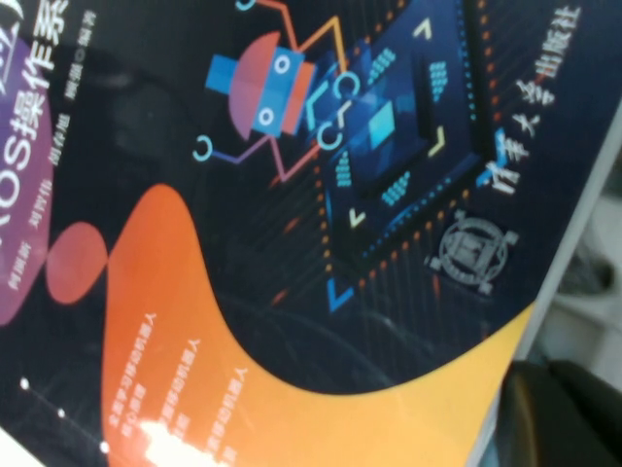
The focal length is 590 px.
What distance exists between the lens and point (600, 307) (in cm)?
12.7

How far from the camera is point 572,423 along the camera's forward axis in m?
0.089

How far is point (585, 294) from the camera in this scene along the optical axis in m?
0.129

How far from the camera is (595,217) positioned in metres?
0.129

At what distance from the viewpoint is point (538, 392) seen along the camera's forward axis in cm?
10.0

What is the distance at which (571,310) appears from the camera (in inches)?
5.12

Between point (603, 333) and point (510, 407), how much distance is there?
31 mm

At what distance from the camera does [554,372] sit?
0.110 meters

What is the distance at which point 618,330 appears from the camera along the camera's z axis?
0.125 metres

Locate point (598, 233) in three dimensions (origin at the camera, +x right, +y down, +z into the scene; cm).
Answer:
(6.2, -0.3, 12.8)

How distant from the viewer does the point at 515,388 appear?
0.353ft

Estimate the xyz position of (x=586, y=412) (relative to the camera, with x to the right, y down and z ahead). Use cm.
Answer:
(4.4, 2.6, 9.5)

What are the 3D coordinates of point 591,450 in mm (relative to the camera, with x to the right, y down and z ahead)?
(39, 28, 82)
